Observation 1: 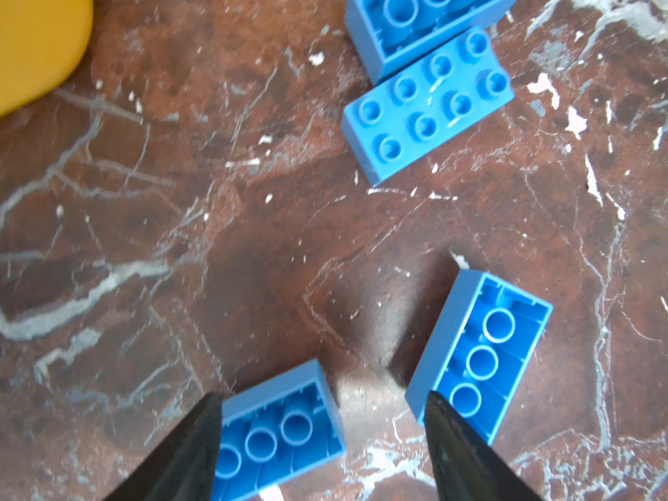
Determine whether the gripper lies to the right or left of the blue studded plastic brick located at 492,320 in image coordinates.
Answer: Left
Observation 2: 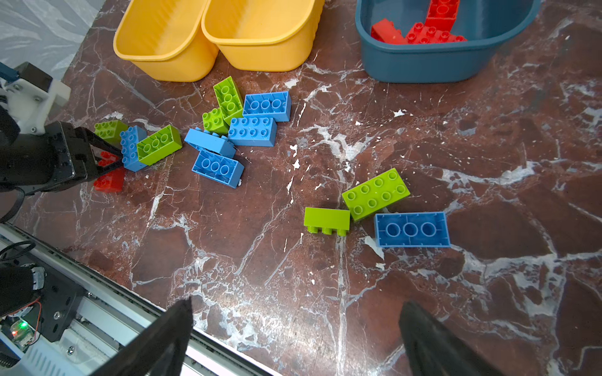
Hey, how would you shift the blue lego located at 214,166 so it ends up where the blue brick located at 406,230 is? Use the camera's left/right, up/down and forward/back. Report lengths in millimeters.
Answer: 226mm right, 69mm down, 70mm back
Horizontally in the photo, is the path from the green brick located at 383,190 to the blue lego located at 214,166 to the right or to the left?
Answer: Left
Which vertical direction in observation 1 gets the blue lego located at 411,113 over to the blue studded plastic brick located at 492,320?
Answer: Down
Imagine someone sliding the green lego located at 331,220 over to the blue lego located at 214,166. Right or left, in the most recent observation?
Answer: Left
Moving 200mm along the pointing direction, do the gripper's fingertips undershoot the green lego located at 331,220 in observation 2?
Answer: No
